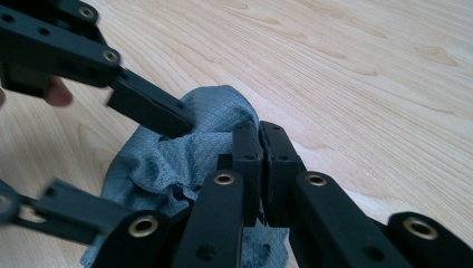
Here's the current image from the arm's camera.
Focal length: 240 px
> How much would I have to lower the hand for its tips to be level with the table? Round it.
about 0.06 m
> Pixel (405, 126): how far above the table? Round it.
about 0.00 m
